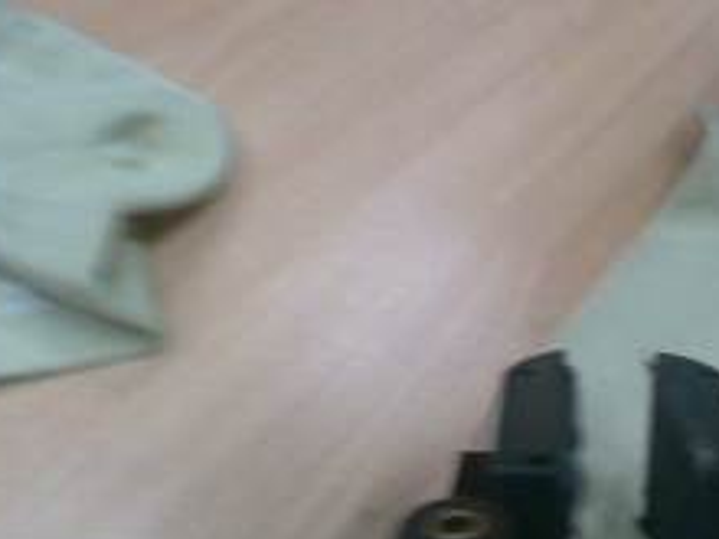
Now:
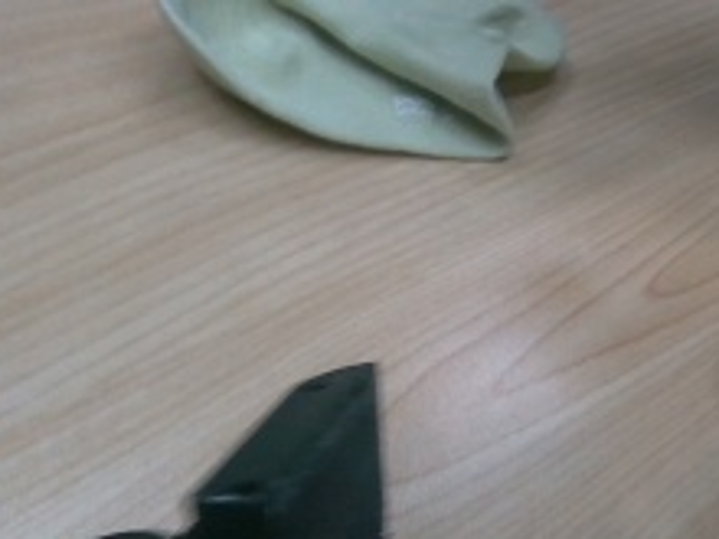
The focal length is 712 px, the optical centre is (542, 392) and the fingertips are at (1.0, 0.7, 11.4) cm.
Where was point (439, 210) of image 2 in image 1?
[66, 464]
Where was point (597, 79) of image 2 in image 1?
[287, 170]
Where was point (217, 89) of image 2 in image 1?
out of view
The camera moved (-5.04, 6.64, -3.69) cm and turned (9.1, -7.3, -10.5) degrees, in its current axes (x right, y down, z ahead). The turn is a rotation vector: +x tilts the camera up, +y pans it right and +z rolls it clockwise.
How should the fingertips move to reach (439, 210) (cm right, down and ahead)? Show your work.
In image 1: (66, 464)
Lens distortion: small
With the camera's turn undone = (66, 464) rotated by (-9.1, 7.3, 10.5) degrees = (165, 494)
Disparity in y = 494 − 210 = 284 px
Pixels from centre = 494 − 392 = 102 px
Depth = (focal length × move down − pixels from centre × move ahead) ÷ disparity = (712 × 6.64 − 102 × (-3.69)) ÷ 284 = (4727.68 − (-376.38)) ÷ 284 = 5104.06 ÷ 284 = 18.0 cm
Right of the camera = (x − centre x) × depth ÷ focal length = (439 − 542) × 18.0 ÷ 712 = -2.6 cm
Down from the camera = (y − centre y) × depth ÷ focal length = (210 − 392) × 18.0 ÷ 712 = -4.6 cm
Offset = (right, down, depth) − fingertips = (-2.6, -4.6, 18.0) − (1.0, 0.7, 11.4) = (-3.6, -5.3, 6.6) cm
Would closing now pinch that exact spot? no
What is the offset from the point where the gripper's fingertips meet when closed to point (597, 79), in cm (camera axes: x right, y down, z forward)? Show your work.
In image 1: (287, 170)
Lens distortion: small
With the camera's turn undone = (287, 170) rotated by (-9.1, 7.3, 10.5) degrees = (424, 263)
Disparity in y = 263 − 79 = 184 px
Pixels from centre = 263 − 392 = -129 px
Depth = (focal length × move down − pixels from centre × move ahead) ÷ disparity = (712 × 6.64 − (-129) × (-3.69)) ÷ 184 = (4727.68 − 476.01) ÷ 184 = 4251.67 ÷ 184 = 23.1 cm
Right of the camera = (x − centre x) × depth ÷ focal length = (597 − 542) × 23.1 ÷ 712 = 1.8 cm
Down from the camera = (y − centre y) × depth ÷ focal length = (79 − 392) × 23.1 ÷ 712 = -10.2 cm
Offset = (right, down, depth) − fingertips = (1.8, -10.2, 23.1) − (1.0, 0.7, 11.4) = (0.8, -10.9, 11.7) cm
Would closing now pinch that exact spot? no
